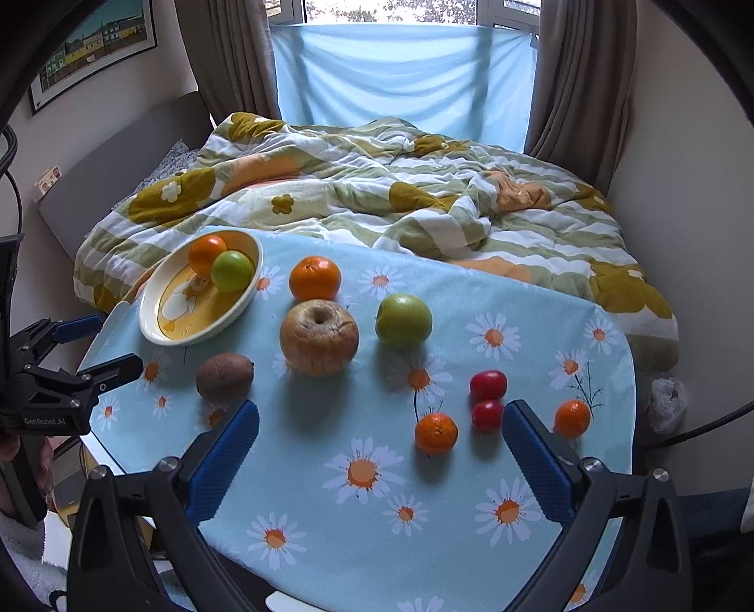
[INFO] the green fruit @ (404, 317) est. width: 52 mm
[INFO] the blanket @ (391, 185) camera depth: 715 mm
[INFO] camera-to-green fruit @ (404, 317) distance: 261 mm
